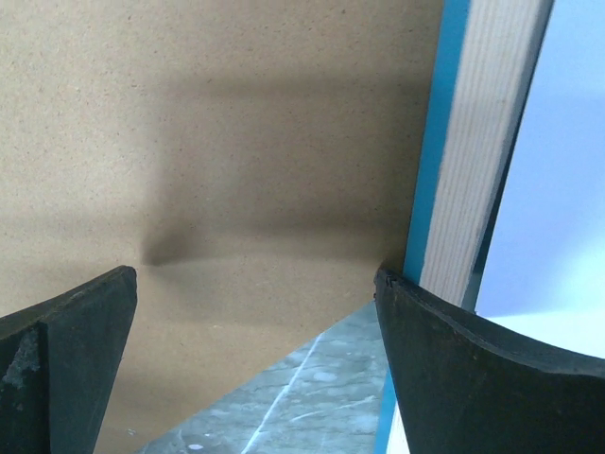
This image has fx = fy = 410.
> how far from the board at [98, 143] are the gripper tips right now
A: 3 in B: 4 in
A
